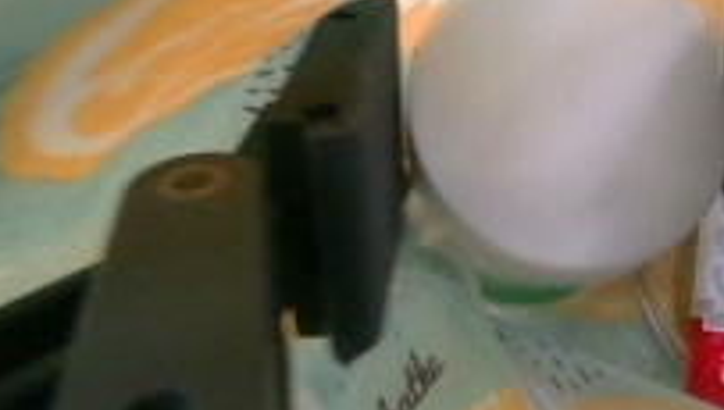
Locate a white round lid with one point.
568,133
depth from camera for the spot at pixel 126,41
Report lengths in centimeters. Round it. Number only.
18
